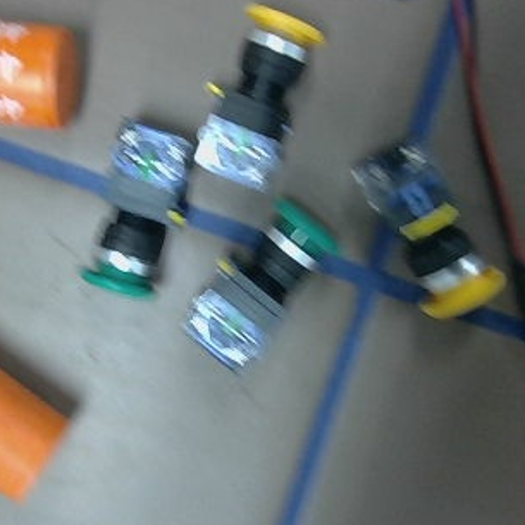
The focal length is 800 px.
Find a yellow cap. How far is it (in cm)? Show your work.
Pixel: (284, 23)
Edges: (247, 10), (322, 40)
Span in pixels = √((322 − 247)² + (40 − 10)²) = 81 px
Actual span ≈ 3.7 cm
Distance = focal length × actual span / span in pixels = 800 × 3.7 / 81 = 36.5 cm
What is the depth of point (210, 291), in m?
0.380
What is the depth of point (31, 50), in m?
0.351
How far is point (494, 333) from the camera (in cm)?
38.3
